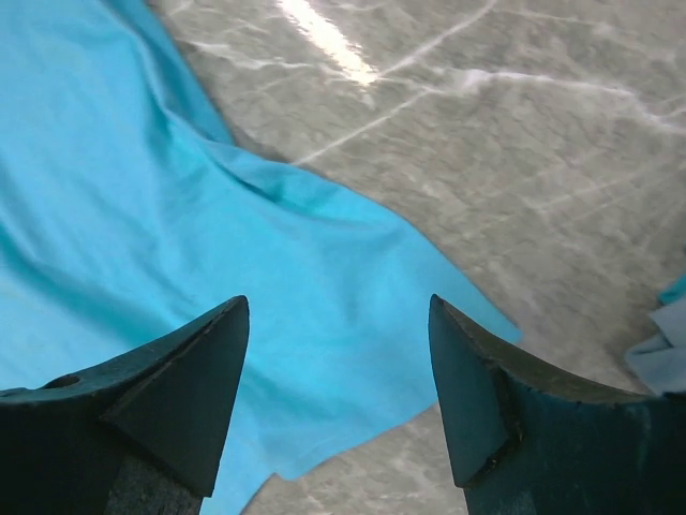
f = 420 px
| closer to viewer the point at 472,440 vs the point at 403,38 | The point at 472,440. |
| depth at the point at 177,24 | 0.238 m. |
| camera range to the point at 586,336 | 0.241 m. |
